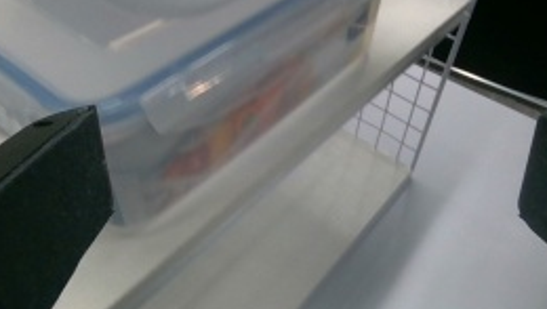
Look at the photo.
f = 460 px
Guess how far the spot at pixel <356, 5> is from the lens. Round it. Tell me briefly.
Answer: It's roughly 21 centimeters from the lens.
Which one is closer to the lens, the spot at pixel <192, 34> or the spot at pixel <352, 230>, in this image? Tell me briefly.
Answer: The spot at pixel <192, 34> is the nearer one.
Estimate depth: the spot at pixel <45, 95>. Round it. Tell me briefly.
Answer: Roughly 12 centimeters.
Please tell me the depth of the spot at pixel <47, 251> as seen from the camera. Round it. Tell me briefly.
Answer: 8 centimeters.
